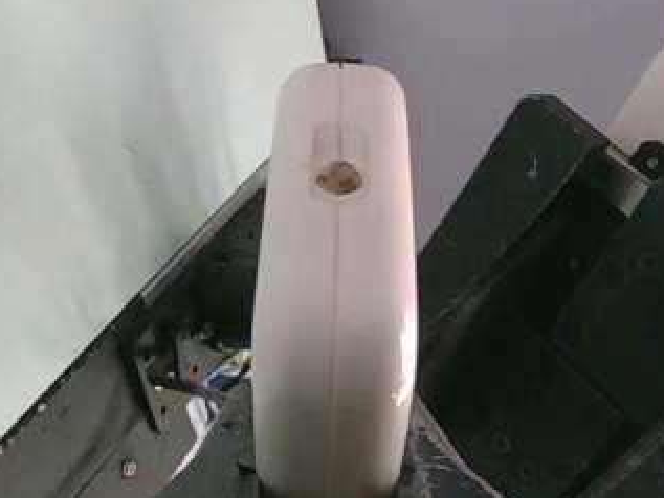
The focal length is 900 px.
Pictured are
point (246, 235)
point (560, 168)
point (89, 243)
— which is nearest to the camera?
point (560, 168)

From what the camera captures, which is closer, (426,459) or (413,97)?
(426,459)

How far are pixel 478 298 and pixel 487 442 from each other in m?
0.040

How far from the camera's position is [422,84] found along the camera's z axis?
0.802 m

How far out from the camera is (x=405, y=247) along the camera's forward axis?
98 mm

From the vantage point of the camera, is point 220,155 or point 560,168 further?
point 220,155

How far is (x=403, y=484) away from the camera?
98 millimetres

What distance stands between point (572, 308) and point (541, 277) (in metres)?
0.012

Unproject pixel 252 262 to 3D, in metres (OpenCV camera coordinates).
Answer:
(-0.051, 0.009, 0.582)

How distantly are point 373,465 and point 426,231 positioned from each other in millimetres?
787

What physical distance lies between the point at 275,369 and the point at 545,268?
0.137 meters

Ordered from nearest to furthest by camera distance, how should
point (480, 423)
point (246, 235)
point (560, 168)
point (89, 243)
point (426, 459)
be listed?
point (426, 459), point (560, 168), point (480, 423), point (89, 243), point (246, 235)

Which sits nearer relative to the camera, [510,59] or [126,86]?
[126,86]

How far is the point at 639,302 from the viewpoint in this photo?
199mm

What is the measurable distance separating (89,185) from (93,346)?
3.46 inches

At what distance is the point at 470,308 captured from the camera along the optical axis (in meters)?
0.207

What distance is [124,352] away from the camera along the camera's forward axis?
0.512 metres

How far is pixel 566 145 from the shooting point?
0.200 m

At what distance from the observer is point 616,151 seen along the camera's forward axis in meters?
0.213

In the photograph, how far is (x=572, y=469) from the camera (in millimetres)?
208

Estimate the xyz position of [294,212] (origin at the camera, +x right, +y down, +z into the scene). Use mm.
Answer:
(-4, -4, 100)

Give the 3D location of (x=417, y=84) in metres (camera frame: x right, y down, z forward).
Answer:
(0.077, -0.145, 0.803)
